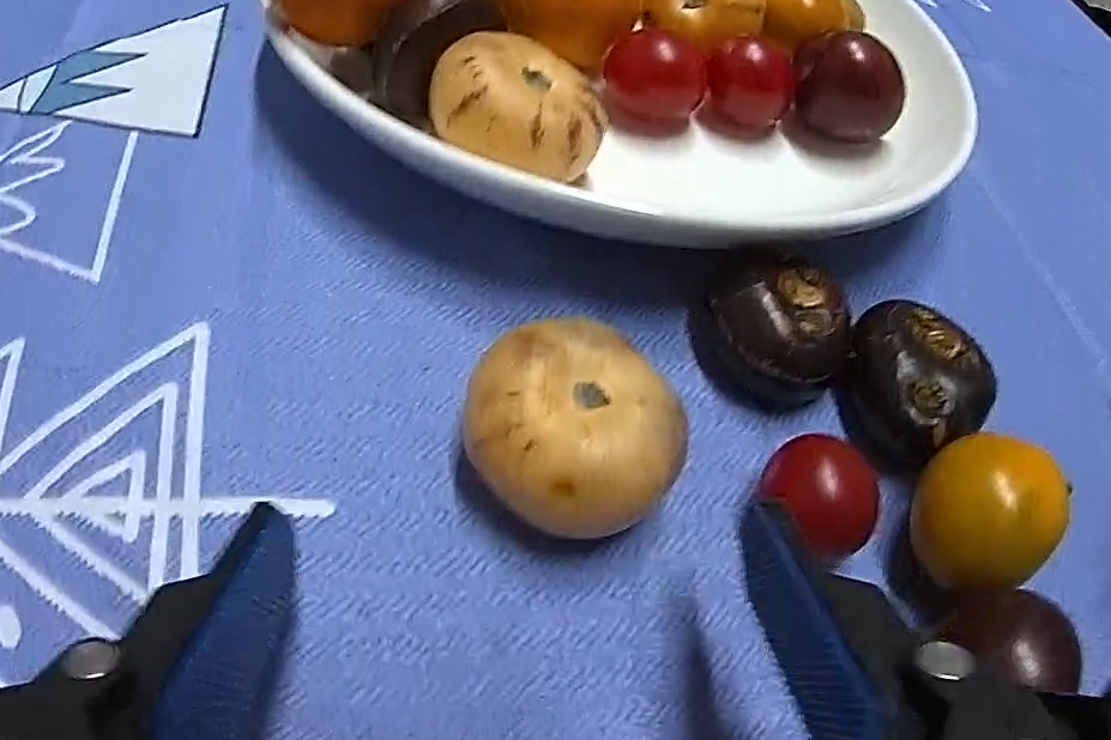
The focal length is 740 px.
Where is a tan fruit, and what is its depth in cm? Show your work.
Position in the image: (573, 428)
Edges: (488, 347), (652, 512)
Span in pixels = sqrt((652 - 488)**2 + (512 - 347)**2) = 233 px
Physical span ~ 4.4 cm
Distance from the camera = focal length * physical span / span in pixels = 740 * 4.4 / 233 = 14.0 cm
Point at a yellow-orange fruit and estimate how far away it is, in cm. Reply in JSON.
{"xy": [989, 511], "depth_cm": 12.4}
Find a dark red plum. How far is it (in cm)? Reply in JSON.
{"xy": [1013, 637], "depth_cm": 10.4}
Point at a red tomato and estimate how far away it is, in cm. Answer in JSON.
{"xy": [821, 493], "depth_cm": 13.5}
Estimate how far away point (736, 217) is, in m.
0.16
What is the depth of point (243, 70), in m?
0.24
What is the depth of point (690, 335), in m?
0.18
